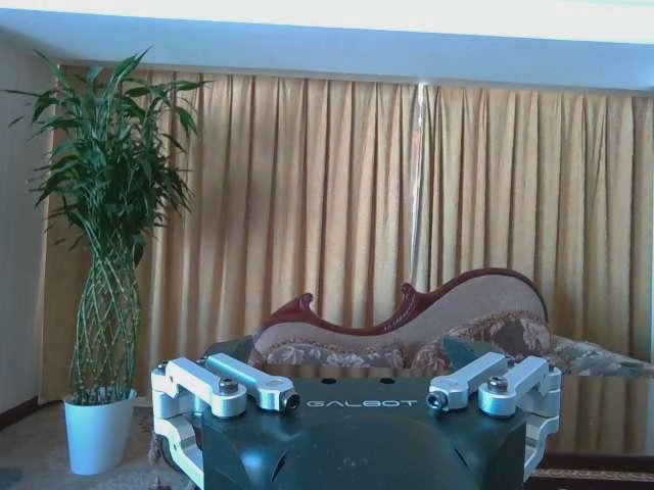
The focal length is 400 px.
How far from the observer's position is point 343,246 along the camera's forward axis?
9.158ft

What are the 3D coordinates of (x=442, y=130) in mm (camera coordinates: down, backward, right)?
(-861, -2870, 819)

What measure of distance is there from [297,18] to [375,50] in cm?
48.2

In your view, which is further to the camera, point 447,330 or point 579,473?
point 447,330

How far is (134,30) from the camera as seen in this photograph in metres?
2.127

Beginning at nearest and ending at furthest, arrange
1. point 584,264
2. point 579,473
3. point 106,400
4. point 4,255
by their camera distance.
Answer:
point 579,473 < point 106,400 < point 4,255 < point 584,264

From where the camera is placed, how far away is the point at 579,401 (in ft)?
2.808

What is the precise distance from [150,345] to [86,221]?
1.040m

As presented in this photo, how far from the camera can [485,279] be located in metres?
2.275

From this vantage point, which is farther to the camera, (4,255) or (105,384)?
(4,255)

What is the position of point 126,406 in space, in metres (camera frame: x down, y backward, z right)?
(0.811, -2.069, -1.047)

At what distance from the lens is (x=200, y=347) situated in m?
2.663

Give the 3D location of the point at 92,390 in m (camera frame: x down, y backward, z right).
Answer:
(0.719, -2.046, -1.208)

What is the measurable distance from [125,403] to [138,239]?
2.795 ft

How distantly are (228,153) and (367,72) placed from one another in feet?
3.525

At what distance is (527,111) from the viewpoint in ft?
9.492

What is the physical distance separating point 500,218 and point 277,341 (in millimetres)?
1815

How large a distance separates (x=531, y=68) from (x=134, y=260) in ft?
8.543

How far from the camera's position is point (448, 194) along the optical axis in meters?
2.853

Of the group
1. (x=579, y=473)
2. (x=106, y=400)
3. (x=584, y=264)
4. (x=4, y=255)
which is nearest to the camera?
(x=579, y=473)

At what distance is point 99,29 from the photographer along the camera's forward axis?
6.993 feet

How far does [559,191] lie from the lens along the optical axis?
288.8 centimetres

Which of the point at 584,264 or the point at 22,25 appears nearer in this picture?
the point at 22,25
